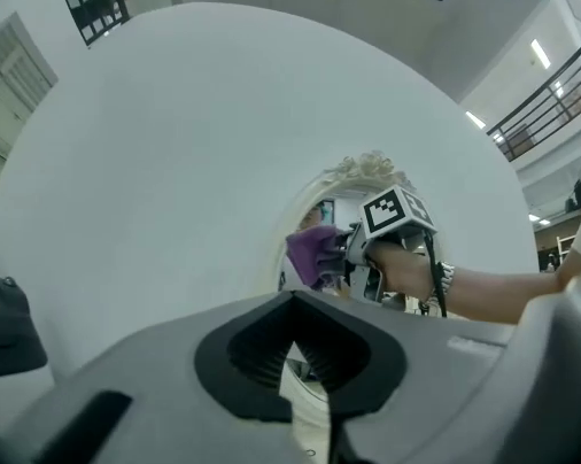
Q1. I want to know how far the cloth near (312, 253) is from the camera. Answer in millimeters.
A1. Close to 344 mm.

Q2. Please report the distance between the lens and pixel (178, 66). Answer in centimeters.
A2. The depth is 44.3 cm.

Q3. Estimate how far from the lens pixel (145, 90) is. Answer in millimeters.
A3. The depth is 391 mm.

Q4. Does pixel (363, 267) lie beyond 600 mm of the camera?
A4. No.

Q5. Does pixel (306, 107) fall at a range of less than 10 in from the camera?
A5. No.

